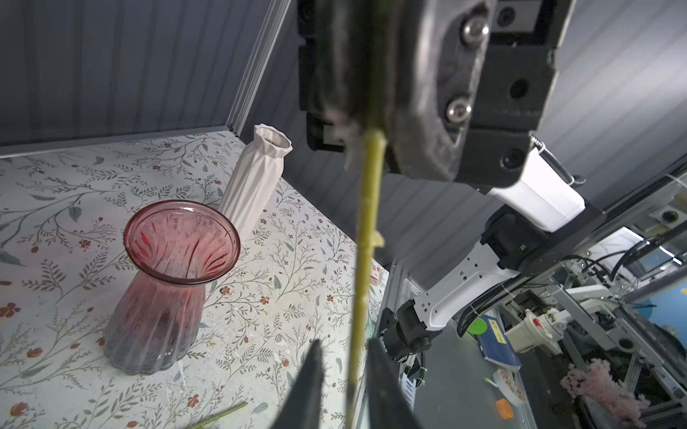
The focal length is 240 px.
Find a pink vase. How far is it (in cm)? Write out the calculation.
Location: (182, 245)
Edges: (116, 366), (202, 204)
Size in pixels = √((202 - 116)² + (366 - 204)²) = 183 px
True size ≈ 22.2 cm
Depth = focal length · true size / size in pixels = 240 · 22.2 / 183 = 29.1 cm
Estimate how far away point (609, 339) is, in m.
0.614
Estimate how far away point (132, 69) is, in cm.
49.8
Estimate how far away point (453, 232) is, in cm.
74.9
